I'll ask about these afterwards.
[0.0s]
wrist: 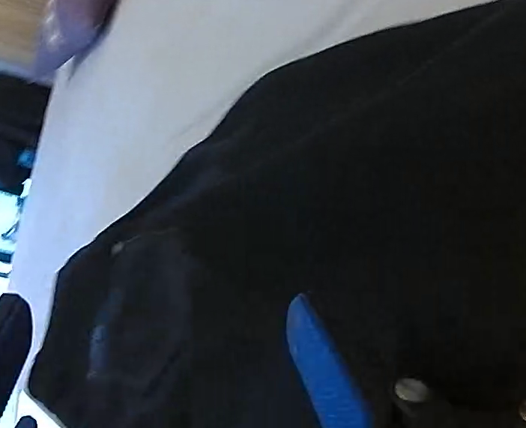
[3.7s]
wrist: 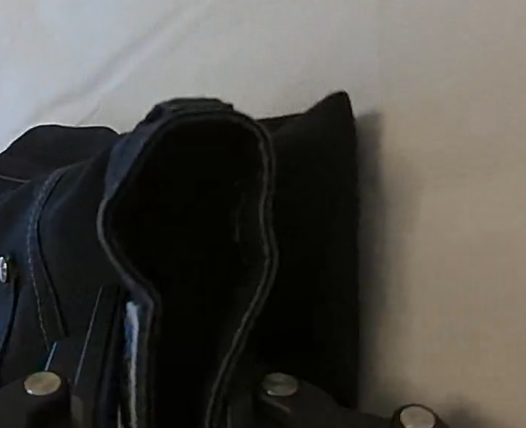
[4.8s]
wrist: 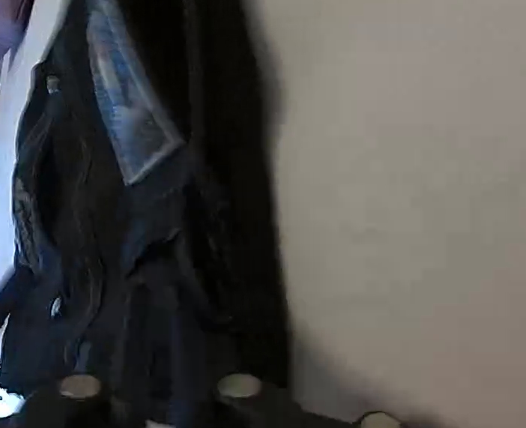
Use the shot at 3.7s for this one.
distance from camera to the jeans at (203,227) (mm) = 104
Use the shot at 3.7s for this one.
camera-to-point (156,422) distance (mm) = 91
